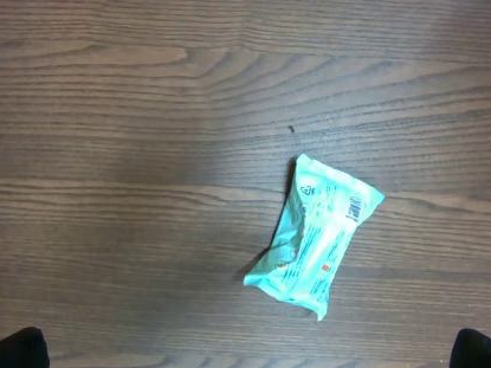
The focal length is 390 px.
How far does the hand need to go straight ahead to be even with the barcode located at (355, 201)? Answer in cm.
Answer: Roughly 23.0 centimetres
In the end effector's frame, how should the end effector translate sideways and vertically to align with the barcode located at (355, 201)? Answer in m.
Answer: Right by 0.096 metres / down by 0.063 metres
